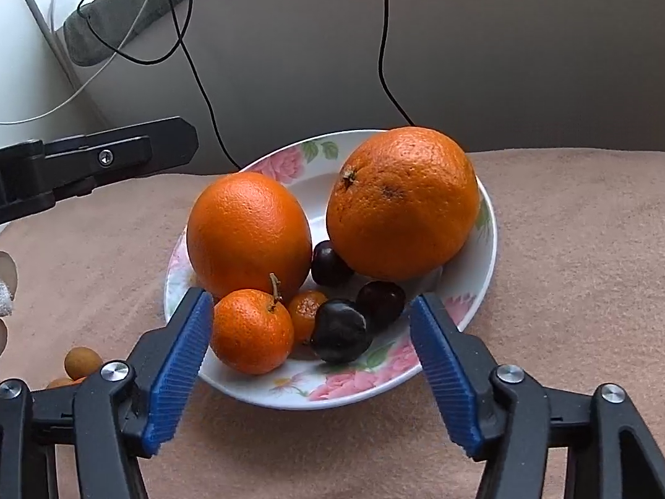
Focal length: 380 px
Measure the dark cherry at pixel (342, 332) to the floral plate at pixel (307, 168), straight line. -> 13.2 centimeters
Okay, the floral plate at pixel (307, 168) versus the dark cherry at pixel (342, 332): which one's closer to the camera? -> the dark cherry
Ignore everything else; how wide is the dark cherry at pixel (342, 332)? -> 2.4 centimeters
